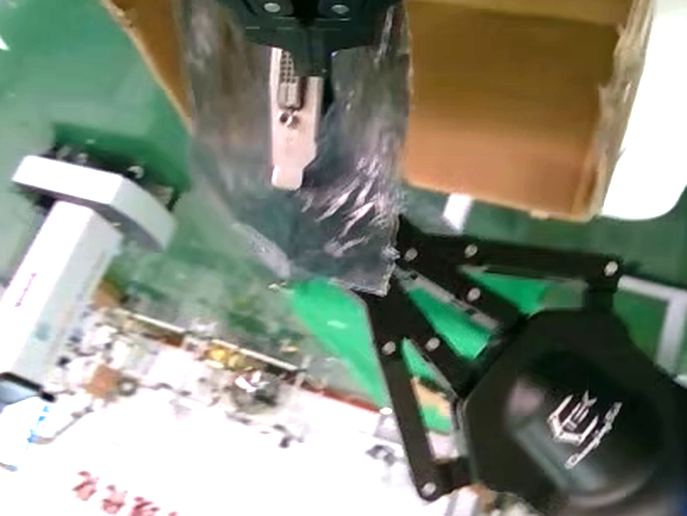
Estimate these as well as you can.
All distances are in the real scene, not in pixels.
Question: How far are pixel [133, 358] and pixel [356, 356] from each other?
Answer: Approx. 507 centimeters.

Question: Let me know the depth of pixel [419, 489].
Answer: Approx. 23 centimeters.

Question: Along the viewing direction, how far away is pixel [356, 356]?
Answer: Approx. 183 centimeters.

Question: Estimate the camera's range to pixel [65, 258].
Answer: Approx. 301 centimeters.

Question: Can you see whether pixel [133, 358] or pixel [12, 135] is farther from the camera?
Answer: Pixel [133, 358].

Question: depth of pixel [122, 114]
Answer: Approx. 278 centimeters.

